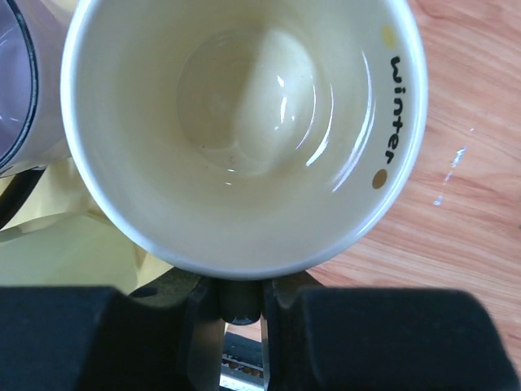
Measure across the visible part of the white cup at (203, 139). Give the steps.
Real size: about 7.9 cm
Endpoints: (67, 139), (421, 139)
Size in the image = 421 - 67 = 354 px
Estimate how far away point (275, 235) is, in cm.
9.4
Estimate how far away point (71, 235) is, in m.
0.159
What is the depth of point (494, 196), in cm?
21.5
